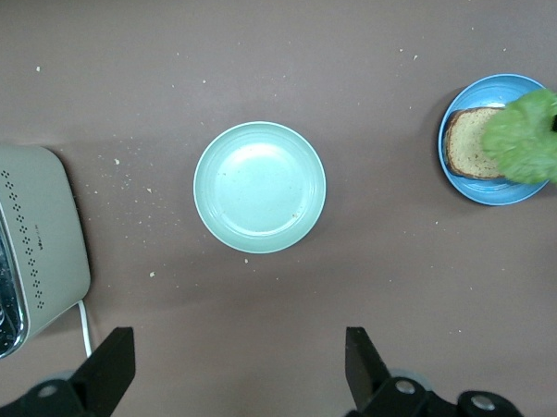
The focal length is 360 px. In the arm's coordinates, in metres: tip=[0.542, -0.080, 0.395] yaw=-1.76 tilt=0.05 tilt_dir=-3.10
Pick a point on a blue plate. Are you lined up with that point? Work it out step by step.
Blue plate: pixel (259, 183)
Going straight down, the gripper lands at: (254, 205)
Offset right in the image ≈ 0.009 m
Offset up in the image ≈ 0.033 m
Image right, in the arm's axes = (cos(yaw), sin(yaw)) = (cos(-1.76), sin(-1.76)) = (-0.188, -0.982)
Image up, in the arm's axes = (-sin(yaw), cos(yaw)) = (0.982, -0.188)
Move = offset right × image right + offset up × image up = 0.009 × (-0.188, -0.982) + 0.033 × (0.982, -0.188) = (0.031, -0.015) m
New position = tip + move = (0.542, -0.080) + (0.031, -0.015) = (0.573, -0.095) m
Length of the move = √(0.031² + (-0.015)²) = 0.034 m
Lined up (within 0.02 m)? 0.034 ≥ 0.02, so no
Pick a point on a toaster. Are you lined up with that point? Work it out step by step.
Toaster: pixel (27, 273)
Going straight down, the gripper lands at: (254, 205)
Offset right in the image ≈ -0.257 m
Offset up in the image ≈ -0.049 m
Image right, in the arm's axes = (cos(yaw), sin(yaw)) = (cos(-1.76), sin(-1.76)) = (-0.188, -0.982)
Image up, in the arm's axes = (-sin(yaw), cos(yaw)) = (0.982, -0.188)
Move = offset right × image right + offset up × image up = -0.257 × (-0.188, -0.982) + (-0.049) × (0.982, -0.188) = (0.000, 0.262) m
New position = tip + move = (0.542, -0.080) + (0.000, 0.262) = (0.542, 0.182) m
Length of the move = √(0.000² + 0.262²) = 0.262 m
Lined up (within 0.02 m)? 0.262 ≥ 0.02, so no
